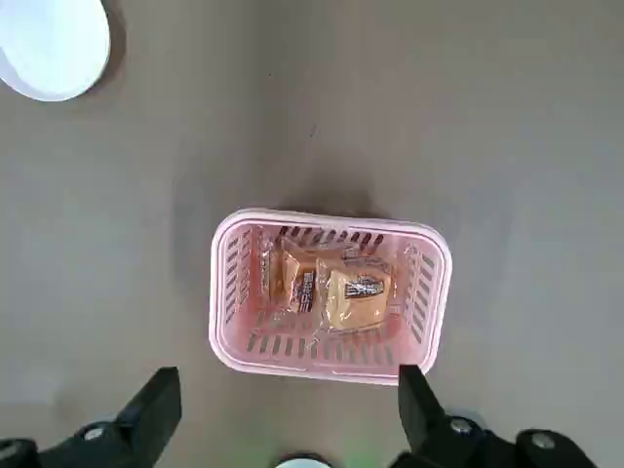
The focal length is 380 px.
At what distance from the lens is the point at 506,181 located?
0.549 metres

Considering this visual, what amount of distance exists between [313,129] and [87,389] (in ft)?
1.913

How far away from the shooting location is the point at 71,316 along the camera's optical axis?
0.619m

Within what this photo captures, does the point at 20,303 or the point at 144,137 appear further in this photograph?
the point at 20,303

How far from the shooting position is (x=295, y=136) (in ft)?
1.795

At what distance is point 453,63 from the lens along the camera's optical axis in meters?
0.518

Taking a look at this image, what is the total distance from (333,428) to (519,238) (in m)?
0.436

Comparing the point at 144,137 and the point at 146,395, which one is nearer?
the point at 146,395

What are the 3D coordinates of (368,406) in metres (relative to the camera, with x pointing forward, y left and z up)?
(0.636, -0.093, -0.288)

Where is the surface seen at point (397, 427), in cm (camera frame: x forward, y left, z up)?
(64.1, -14.4, -32.8)

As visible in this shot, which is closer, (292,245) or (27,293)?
(292,245)

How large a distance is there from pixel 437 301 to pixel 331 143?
26.5cm

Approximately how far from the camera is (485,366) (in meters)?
0.612

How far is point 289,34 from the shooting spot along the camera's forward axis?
0.518 m

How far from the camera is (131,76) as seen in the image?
21.17 inches

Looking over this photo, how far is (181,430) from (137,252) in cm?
32.7

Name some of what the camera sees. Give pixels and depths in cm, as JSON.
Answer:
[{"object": "basket", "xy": [330, 292], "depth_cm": 47.8}, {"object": "white plate", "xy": [55, 44], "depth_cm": 52.6}]

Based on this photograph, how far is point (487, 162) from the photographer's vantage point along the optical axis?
1.785 ft
